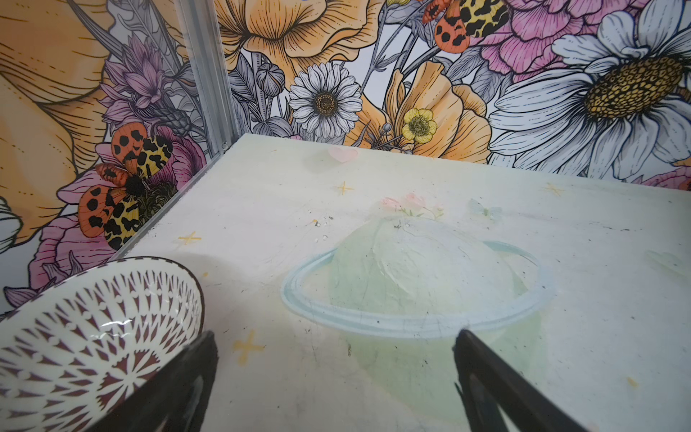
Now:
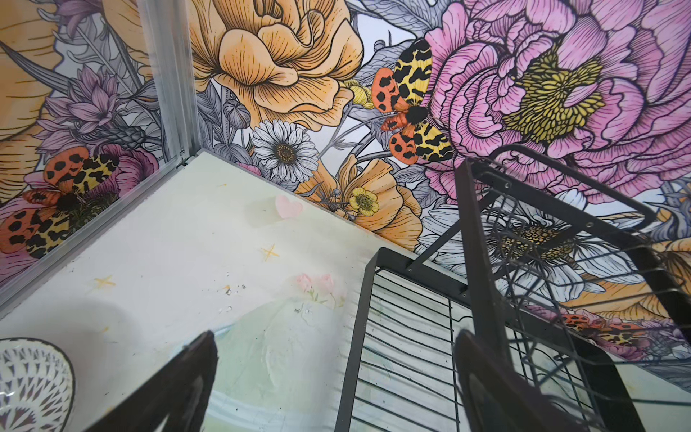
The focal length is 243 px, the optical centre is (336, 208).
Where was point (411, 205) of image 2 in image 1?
[473, 105]
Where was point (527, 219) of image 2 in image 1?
[615, 59]
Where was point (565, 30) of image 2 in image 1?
out of view
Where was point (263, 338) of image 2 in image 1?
[374, 255]
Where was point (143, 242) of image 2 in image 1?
[215, 203]
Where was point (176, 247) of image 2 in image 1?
[249, 200]
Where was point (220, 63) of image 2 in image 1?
[247, 26]
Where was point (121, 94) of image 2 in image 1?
[166, 72]
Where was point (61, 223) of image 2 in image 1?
[131, 209]
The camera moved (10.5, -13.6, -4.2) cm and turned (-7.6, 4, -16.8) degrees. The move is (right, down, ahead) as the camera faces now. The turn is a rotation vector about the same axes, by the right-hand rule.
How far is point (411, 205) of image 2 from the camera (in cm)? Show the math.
In image 1: (473, 105)
Lens distortion: small, but non-square pixels can throw off triangulation
Depth ≈ 43.1 cm
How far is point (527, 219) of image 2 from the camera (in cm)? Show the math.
In image 1: (615, 59)
Lens distortion: small, but non-square pixels can throw off triangulation
Depth ≈ 38.0 cm
